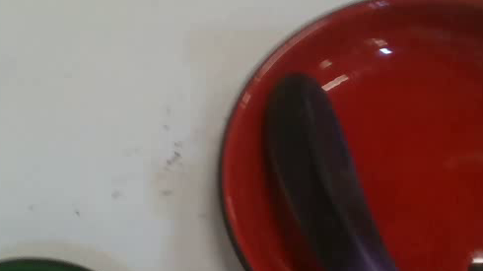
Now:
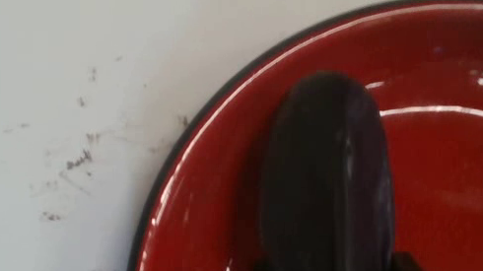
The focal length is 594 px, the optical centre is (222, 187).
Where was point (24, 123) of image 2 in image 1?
[136, 147]
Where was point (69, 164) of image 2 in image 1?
[168, 161]
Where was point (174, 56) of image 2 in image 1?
[213, 86]
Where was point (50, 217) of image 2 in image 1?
[165, 192]
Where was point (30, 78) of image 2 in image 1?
[133, 122]
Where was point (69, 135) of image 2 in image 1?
[164, 146]
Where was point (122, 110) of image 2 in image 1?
[191, 124]
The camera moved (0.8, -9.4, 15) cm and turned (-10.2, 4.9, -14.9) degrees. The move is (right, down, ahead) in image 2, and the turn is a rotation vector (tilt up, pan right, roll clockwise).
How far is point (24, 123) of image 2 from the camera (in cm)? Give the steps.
In image 1: (136, 147)
Lens distortion: small
Corrected for the turn = (136, 147) rotated by (10.2, -4.9, 14.9) degrees = (108, 9)
Shift in y = 9 - 123 = -114 px
Pixels from centre = 9 - 187 = -178 px
Depth = (focal length · move down - pixels from centre · move ahead) / shift = (594 · (-9.4) - (-178) · 15) / (-114) = (-5583.6 - (-2670)) / (-114) = -2913.6 / (-114) = 25.6 cm
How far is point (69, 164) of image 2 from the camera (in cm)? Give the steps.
In image 1: (168, 161)
Lens distortion: small
Corrected for the turn = (168, 161) rotated by (10.2, -4.9, 14.9) degrees = (138, 33)
Shift in y = 33 - 164 = -131 px
Pixels from centre = 33 - 187 = -154 px
Depth = (focal length · move down - pixels from centre · move ahead) / shift = (594 · (-9.4) - (-154) · 15) / (-131) = (-5583.6 - (-2310)) / (-131) = -3273.6 / (-131) = 25.0 cm
